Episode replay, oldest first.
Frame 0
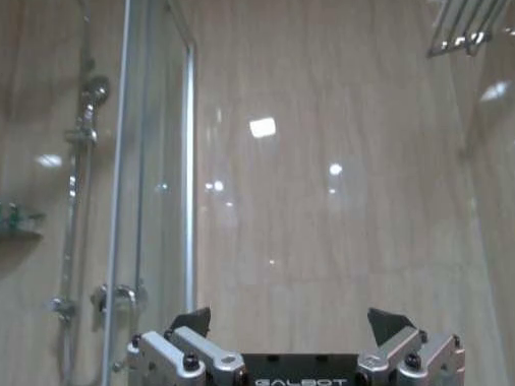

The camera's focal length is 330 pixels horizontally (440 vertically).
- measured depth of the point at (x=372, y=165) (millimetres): 1335
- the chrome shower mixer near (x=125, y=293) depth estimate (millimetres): 916
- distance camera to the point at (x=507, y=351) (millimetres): 1060
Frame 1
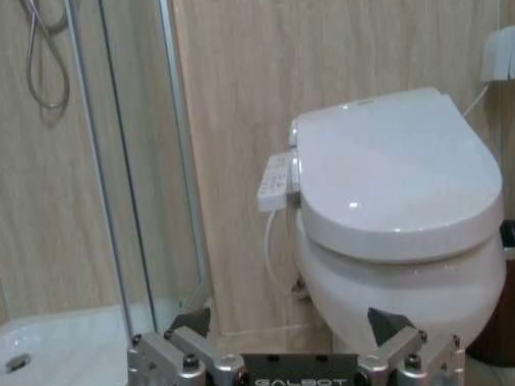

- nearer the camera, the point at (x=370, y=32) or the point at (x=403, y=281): point at (x=403, y=281)
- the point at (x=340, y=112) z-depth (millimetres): 884
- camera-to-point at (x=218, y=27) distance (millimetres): 1187
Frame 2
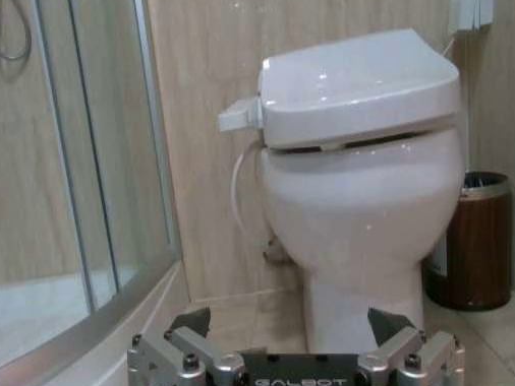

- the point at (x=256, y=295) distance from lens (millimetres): 1263
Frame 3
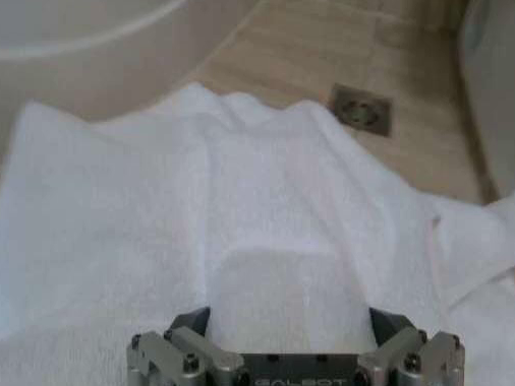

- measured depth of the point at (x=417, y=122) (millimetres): 522
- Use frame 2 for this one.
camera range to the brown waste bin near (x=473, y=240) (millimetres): 895
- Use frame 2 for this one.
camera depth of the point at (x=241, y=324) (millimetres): 1101
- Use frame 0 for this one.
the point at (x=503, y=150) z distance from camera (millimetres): 1045
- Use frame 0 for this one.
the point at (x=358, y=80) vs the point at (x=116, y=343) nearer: point at (x=116, y=343)
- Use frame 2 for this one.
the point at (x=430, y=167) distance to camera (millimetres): 495
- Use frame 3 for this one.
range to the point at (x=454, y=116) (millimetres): 538
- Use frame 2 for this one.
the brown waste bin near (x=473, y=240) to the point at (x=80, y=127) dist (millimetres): 1059
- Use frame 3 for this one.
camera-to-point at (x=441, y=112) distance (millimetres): 543
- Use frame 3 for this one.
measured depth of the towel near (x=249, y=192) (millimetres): 287
